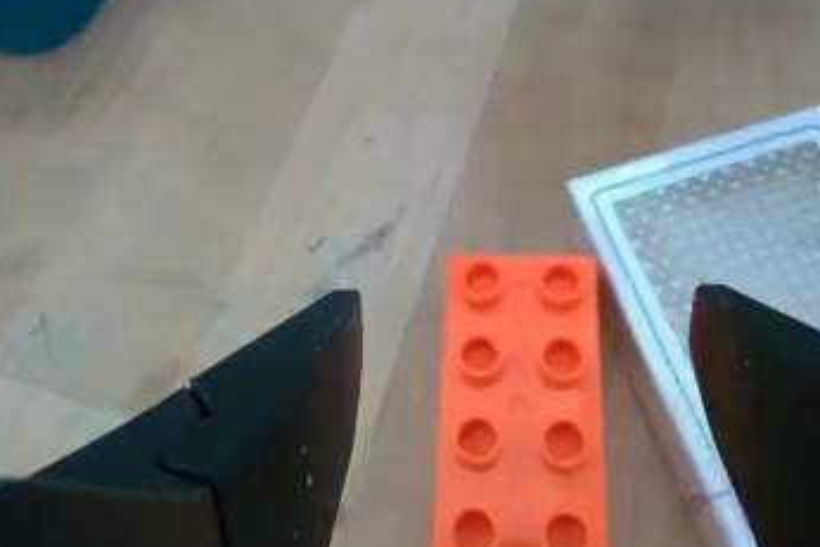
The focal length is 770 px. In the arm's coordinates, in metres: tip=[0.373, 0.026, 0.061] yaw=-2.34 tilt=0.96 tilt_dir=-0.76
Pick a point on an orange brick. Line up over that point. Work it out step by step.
Orange brick: at (522, 420)
Spot straight below the gripper: (510, 405)
Offset right in the image ≈ 0.001 m
Offset up in the image ≈ -0.003 m
Image right, in the arm's axes = (cos(yaw), sin(yaw)) = (cos(-2.34), sin(-2.34)) = (-0.696, -0.718)
Image up, in the arm's axes = (-sin(yaw), cos(yaw)) = (0.718, -0.696)
Move = offset right × image right + offset up × image up = 0.001 × (-0.696, -0.718) + (-0.003) × (0.718, -0.696) = (-0.003, 0.001) m
New position = tip + move = (0.373, 0.026) + (-0.003, 0.001) = (0.370, 0.027) m
Length of the move = √((-0.003)² + 0.001²) = 0.003 m
Lined up already (within 0.02 m)? 0.003 < 0.02, so yes
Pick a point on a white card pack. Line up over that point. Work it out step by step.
White card pack: at (790, 290)
Spot straight below the gripper: (510, 405)
Offset right in the image ≈ 0.058 m
Offset up in the image ≈ 0.023 m
Image right, in the arm's axes = (cos(yaw), sin(yaw)) = (cos(-2.34), sin(-2.34)) = (-0.696, -0.718)
Image up, in the arm's axes = (-sin(yaw), cos(yaw)) = (0.718, -0.696)
Move = offset right × image right + offset up × image up = 0.058 × (-0.696, -0.718) + 0.023 × (0.718, -0.696) = (-0.024, -0.058) m
New position = tip + move = (0.373, 0.026) + (-0.024, -0.058) = (0.349, -0.032) m
Length of the move = √((-0.024)² + (-0.058)²) = 0.063 m
Lined up already (within 0.02 m)? 0.063 ≥ 0.02, so no
